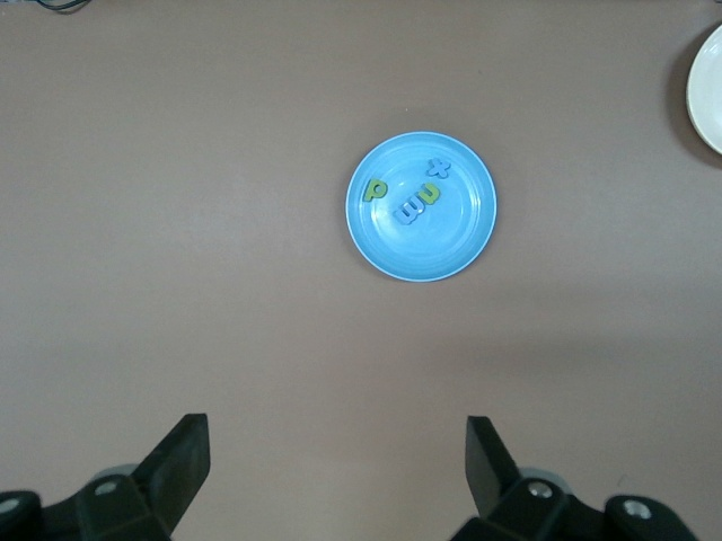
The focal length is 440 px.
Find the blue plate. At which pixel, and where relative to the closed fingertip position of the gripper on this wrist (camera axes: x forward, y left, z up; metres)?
(451, 254), offset (0.438, -0.130, 0.091)

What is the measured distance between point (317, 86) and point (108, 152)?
12.67 inches

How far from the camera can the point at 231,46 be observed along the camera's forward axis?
61.5 cm

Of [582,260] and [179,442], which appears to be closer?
[179,442]

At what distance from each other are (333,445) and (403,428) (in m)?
0.106

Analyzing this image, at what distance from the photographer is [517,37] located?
58.8cm

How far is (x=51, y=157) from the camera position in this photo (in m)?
0.643

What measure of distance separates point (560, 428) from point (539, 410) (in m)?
0.039

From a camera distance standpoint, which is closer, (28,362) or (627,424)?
(627,424)

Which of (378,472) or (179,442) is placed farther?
(378,472)

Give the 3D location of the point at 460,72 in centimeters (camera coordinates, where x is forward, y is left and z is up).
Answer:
(59.5, -13.2, 27.8)

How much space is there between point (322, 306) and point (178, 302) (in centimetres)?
21.3

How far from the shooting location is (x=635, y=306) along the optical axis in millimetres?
598

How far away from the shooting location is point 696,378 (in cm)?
59.9

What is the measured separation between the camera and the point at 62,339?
2.160ft

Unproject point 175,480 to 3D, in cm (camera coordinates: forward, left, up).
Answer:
(12.4, 5.4, -5.9)

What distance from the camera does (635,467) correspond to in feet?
2.006

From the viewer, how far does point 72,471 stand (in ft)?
2.201
